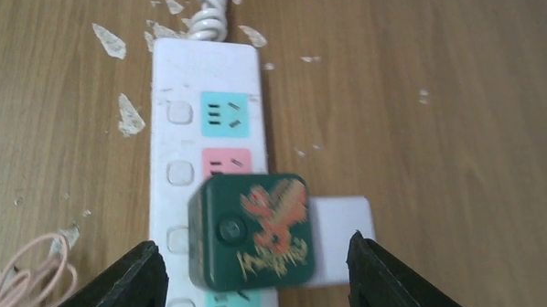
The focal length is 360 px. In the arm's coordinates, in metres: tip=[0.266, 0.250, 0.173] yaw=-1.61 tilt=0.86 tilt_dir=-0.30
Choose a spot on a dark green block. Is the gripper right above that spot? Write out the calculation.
Dark green block: pixel (251, 241)
Going straight down, the gripper lands at: (211, 265)
Error right in the image ≈ 0.019 m
Error up in the image ≈ 0.011 m
Image right, in the arm's axes = (cos(yaw), sin(yaw)) = (cos(-1.61), sin(-1.61)) = (-0.039, -0.999)
Image up, in the arm's axes = (-sin(yaw), cos(yaw)) = (0.999, -0.039)
Move = error right × image right + error up × image up = 0.019 × (-0.039, -0.999) + 0.011 × (0.999, -0.039) = (0.010, -0.019) m
Target = tip + move = (0.266, 0.250) + (0.010, -0.019) = (0.276, 0.231) m
Length of the move = √(0.010² + (-0.019)²) = 0.021 m
Lined up (within 0.02 m)? 0.021 ≥ 0.02, so no
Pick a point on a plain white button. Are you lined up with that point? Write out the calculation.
Plain white button: pixel (179, 170)
Going straight down, the gripper lands at: (211, 265)
Error right in the image ≈ -0.013 m
Error up in the image ≈ 0.060 m
Image right, in the arm's axes = (cos(yaw), sin(yaw)) = (cos(-1.61), sin(-1.61)) = (-0.039, -0.999)
Image up, in the arm's axes = (-sin(yaw), cos(yaw)) = (0.999, -0.039)
Move = error right × image right + error up × image up = -0.013 × (-0.039, -0.999) + 0.060 × (0.999, -0.039) = (0.060, 0.011) m
Target = tip + move = (0.266, 0.250) + (0.060, 0.011) = (0.326, 0.261) m
Length of the move = √(0.060² + 0.011²) = 0.061 m
Lined up (within 0.02 m)? 0.061 ≥ 0.02, so no
